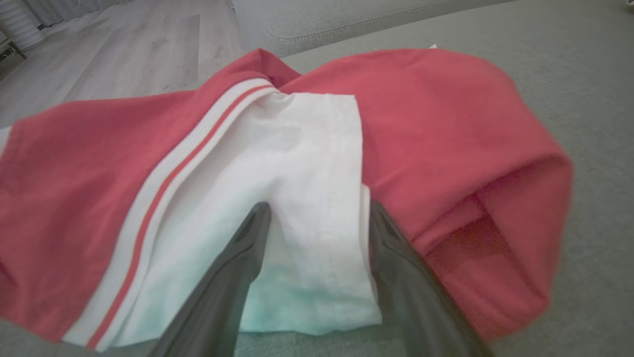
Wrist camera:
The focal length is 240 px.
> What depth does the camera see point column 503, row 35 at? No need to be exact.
Approximately 23 cm
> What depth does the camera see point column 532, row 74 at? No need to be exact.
Approximately 18 cm
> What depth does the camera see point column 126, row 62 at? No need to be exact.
Approximately 135 cm
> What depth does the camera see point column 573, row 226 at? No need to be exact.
Approximately 11 cm
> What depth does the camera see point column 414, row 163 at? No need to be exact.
Approximately 11 cm
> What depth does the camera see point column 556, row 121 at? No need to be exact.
Approximately 15 cm
